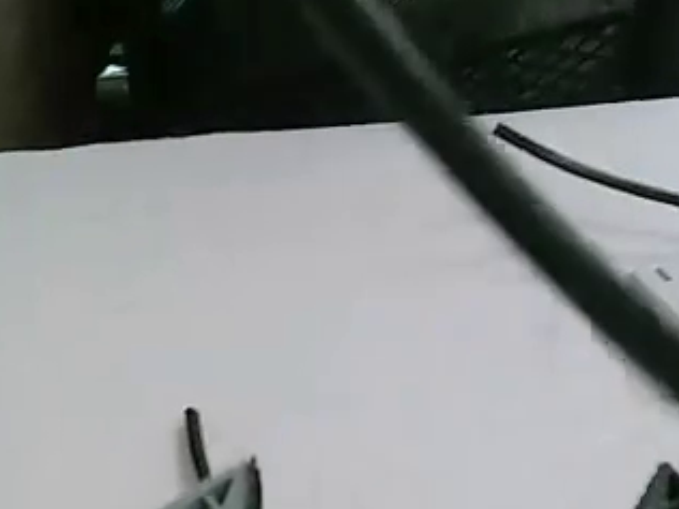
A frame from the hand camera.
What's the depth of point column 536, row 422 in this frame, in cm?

29.4 centimetres

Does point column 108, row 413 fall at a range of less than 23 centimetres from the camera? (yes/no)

No

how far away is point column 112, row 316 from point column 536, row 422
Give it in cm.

16.1 centimetres

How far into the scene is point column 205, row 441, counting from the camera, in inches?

11.8 inches

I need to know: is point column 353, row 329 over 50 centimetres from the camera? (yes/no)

No

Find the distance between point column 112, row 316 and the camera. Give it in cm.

36.0 centimetres

